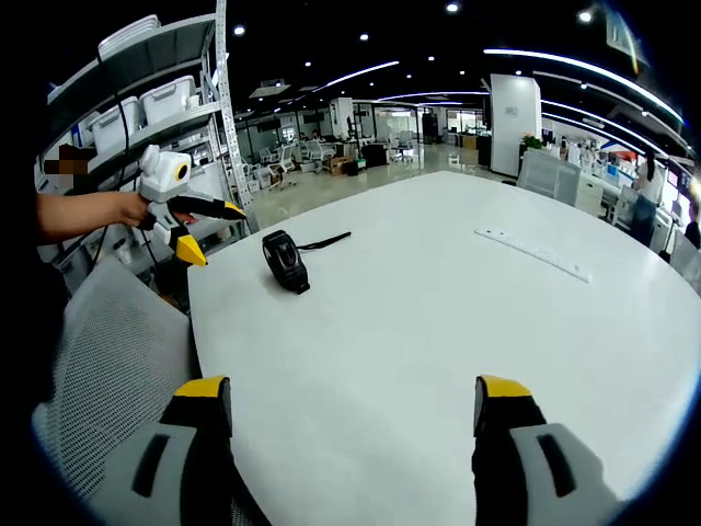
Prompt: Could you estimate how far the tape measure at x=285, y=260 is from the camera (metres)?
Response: 0.351 meters

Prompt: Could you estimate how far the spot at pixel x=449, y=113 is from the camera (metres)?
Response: 4.997 meters

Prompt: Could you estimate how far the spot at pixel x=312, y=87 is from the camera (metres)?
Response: 4.423 meters

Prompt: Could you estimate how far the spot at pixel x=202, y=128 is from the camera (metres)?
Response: 1.028 meters

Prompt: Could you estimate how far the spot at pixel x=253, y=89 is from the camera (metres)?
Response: 3.637 meters

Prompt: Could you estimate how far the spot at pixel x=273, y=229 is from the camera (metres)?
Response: 0.610 meters

